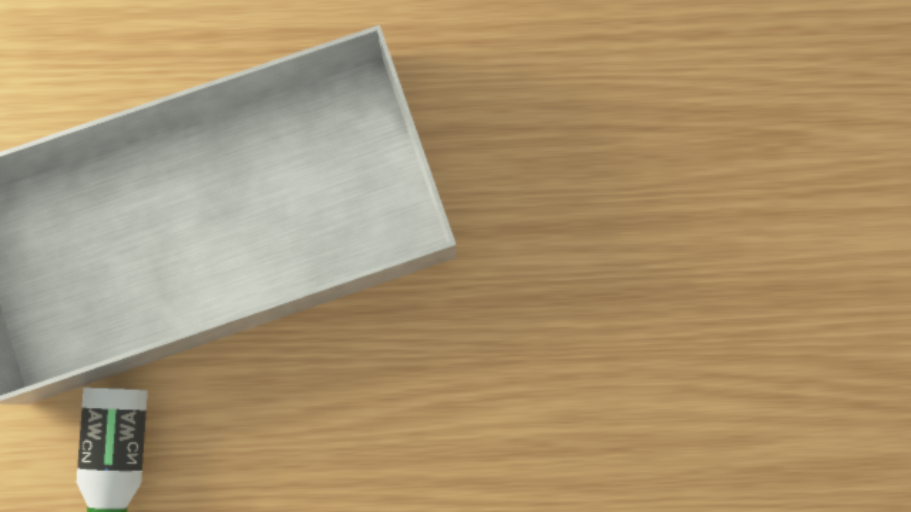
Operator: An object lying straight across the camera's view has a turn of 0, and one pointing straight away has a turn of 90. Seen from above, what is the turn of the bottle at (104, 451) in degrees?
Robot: 88°
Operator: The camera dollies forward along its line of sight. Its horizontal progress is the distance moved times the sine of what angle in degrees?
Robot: 7°
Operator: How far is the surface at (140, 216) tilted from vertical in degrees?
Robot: 90°
